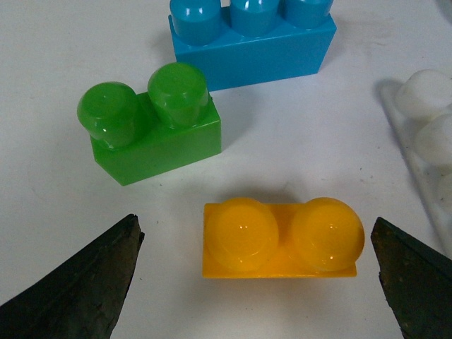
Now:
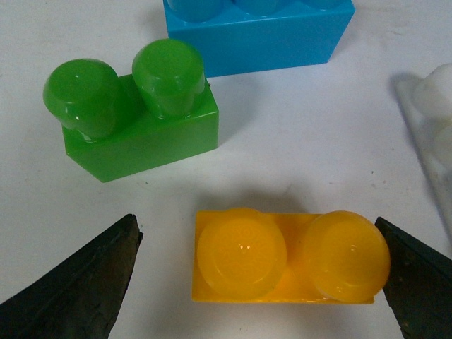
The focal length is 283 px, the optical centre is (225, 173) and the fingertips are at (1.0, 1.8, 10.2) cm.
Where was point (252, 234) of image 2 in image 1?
[249, 216]
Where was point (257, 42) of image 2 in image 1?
[253, 59]
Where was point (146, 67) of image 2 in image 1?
[159, 86]
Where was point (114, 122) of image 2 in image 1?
[133, 132]
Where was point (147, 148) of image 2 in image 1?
[160, 154]
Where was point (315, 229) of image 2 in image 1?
[301, 213]
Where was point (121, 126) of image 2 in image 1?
[139, 135]
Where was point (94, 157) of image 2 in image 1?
[116, 163]
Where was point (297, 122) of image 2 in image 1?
[292, 127]
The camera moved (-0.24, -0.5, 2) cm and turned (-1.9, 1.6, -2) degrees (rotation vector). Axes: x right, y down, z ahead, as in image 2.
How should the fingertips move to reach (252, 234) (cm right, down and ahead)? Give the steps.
Same point in image 1: (249, 216)
Lens distortion: small
With the camera's turn undone = (249, 216) rotated by (1.9, -1.6, 2) degrees = (240, 207)
Disparity in y = 207 - 234 = -27 px
Pixels from centre = 207 - 173 = 34 px
Depth = (focal length × move down - pixels from centre × move ahead) / disparity = (283 × (-0.5) - 34 × 2) / (-27) = (-141.5 - 68) / (-27) = -209.5 / (-27) = 7.8 cm
Right of the camera = (x - centre x) × depth / focal length = (252 - 225) × 7.8 / 283 = 0.7 cm
Down from the camera = (y - centre y) × depth / focal length = (234 - 173) × 7.8 / 283 = 1.7 cm
From the fingertips = (right, down, depth) - fingertips = (0.7, 1.7, 7.8) - (1.0, 1.8, 10.2) = (-0.3, -0.1, -2.4) cm
Would closing now pinch that exact spot? maybe
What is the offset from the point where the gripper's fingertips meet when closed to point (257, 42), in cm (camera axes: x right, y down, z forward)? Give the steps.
Same point in image 1: (253, 59)
Lens distortion: small
With the camera's turn undone = (253, 59) rotated by (1.9, -1.6, 2) degrees = (250, 49)
Disparity in x = 250 - 257 = -7 px, too small to triangulate
Depth ≈ 14.7 cm
Right of the camera = (x - centre x) × depth / focal length = (257 - 225) × 14.7 / 283 = 1.7 cm
Down from the camera = (y - centre y) × depth / focal length = (42 - 173) × 14.7 / 283 = -6.8 cm
From the fingertips = (right, down, depth) - fingertips = (1.7, -6.8, 14.7) - (1.0, 1.8, 10.2) = (0.7, -8.6, 4.5) cm
Would closing now pinch that exact spot? no
